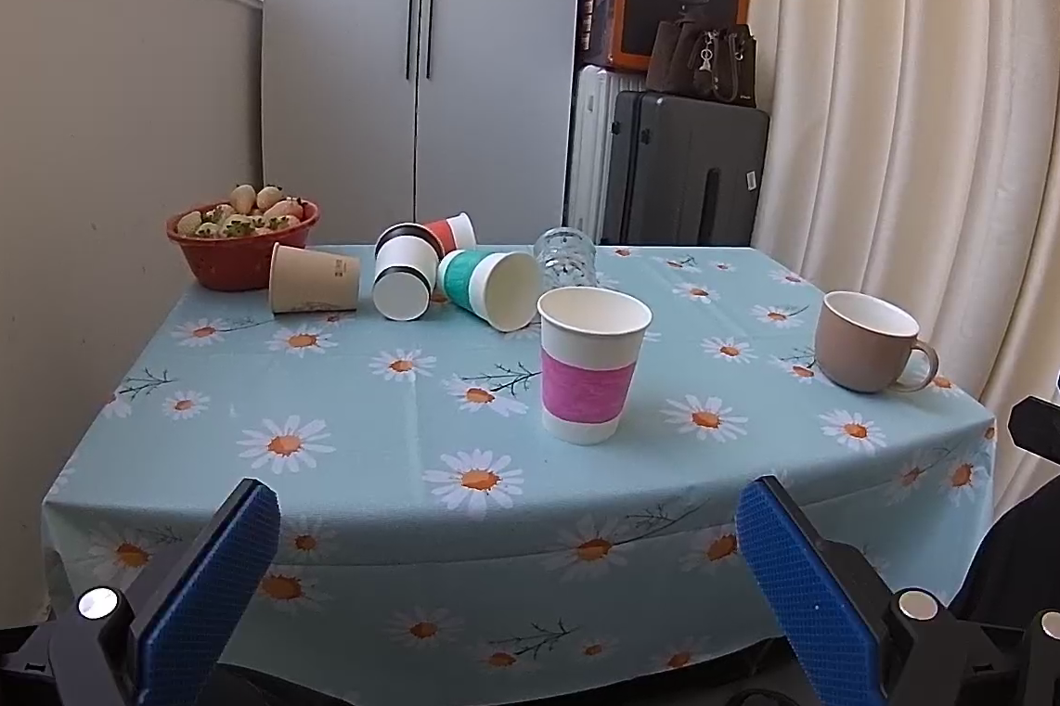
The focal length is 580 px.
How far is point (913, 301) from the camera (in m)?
1.009
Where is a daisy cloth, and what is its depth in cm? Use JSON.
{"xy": [416, 447], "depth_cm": 37.2}
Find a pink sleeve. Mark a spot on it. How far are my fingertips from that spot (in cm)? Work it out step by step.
Where the fingertips would meet: at (510, 474), depth ≈ 13.1 cm
Pink sleeve: at (588, 395), depth ≈ 36.7 cm
Forward = object depth − fingertip depth = 36.7 − 13.1 = 23.6 cm
Right of the fingertips ≈ 4.9 cm
Down from the fingertips ≈ 1.1 cm
Straight-line distance = √(forward² + right² + down²) = √(23.6² + 4.9² + 1.1²) = 24.1 cm
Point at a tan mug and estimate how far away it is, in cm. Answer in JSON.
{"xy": [871, 353], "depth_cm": 43.4}
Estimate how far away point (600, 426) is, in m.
0.381
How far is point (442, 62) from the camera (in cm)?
167.5
